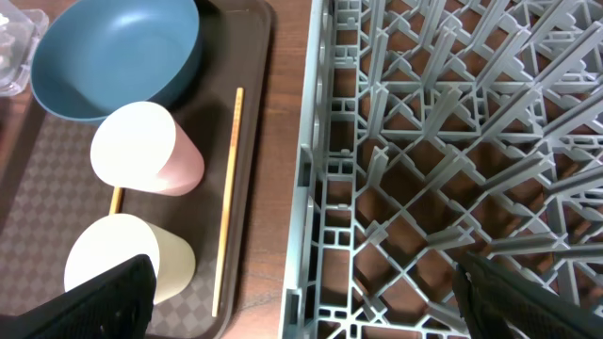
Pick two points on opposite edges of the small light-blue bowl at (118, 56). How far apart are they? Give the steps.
True size ≈ 19.4 cm
Edges: (33, 62), (199, 62)
Size in pixels = 199 - 33 = 166 px
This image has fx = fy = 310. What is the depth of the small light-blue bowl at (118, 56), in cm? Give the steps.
Distance from the camera = focal length × true size / size in pixels = 310 × 19.4 / 166 = 36.2 cm
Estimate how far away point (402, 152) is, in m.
0.29
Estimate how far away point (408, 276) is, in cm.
26.5
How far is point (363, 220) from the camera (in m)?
0.29
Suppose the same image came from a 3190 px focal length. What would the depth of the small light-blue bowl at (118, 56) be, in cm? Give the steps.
Distance from the camera = focal length × true size / size in pixels = 3190 × 19.4 / 166 = 372.8 cm
